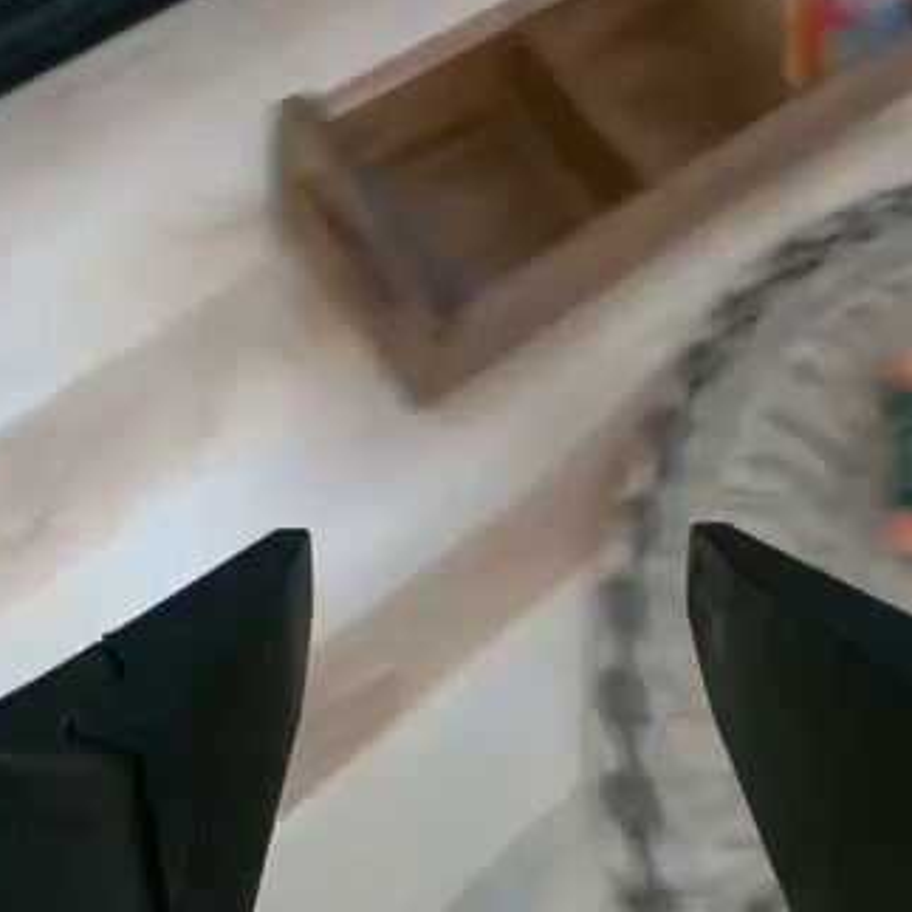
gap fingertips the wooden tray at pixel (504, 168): 8.1 inches.
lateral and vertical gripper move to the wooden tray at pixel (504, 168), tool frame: 0.6 inches to the right, 1.1 inches up.
